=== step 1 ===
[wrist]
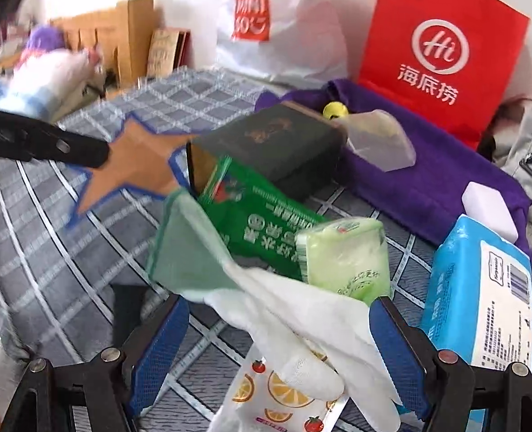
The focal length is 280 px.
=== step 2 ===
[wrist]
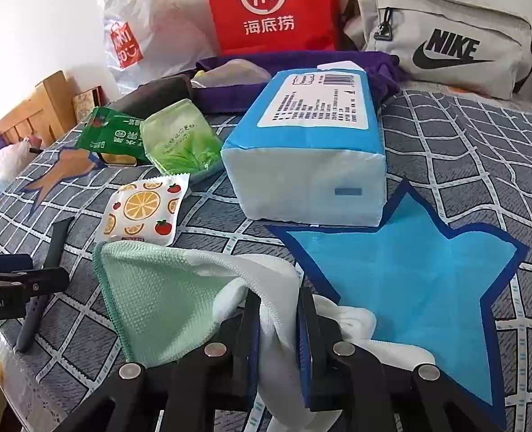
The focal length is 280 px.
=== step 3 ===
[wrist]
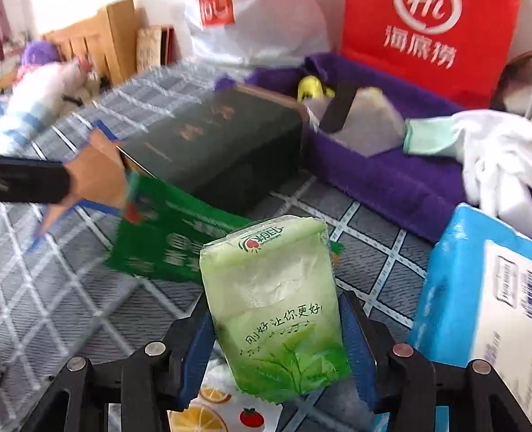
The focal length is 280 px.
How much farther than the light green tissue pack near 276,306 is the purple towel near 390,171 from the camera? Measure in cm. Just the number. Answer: 8.4
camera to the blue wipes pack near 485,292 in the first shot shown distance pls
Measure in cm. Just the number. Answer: 13.3
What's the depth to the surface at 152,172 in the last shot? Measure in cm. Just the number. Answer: 14.8
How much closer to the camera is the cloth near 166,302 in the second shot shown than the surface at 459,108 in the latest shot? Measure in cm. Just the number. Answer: 15.0
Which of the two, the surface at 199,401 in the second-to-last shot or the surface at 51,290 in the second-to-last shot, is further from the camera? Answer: surface at 51,290 in the second-to-last shot
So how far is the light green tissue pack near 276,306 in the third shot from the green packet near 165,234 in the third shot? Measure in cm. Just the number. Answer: 6.5
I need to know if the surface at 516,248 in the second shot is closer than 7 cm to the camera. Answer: No
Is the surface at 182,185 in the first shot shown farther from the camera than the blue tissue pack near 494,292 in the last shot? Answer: Yes
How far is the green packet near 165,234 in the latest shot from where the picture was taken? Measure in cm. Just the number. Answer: 12.8
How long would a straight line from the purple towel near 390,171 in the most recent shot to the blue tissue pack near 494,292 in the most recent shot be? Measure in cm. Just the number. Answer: 11.1
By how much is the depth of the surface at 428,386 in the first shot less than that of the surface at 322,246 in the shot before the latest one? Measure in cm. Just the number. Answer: 9.8
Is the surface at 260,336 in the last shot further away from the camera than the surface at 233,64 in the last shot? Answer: No
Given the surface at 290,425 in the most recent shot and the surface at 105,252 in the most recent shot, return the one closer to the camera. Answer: surface at 290,425 in the most recent shot
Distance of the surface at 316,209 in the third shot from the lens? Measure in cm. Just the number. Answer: 20.7
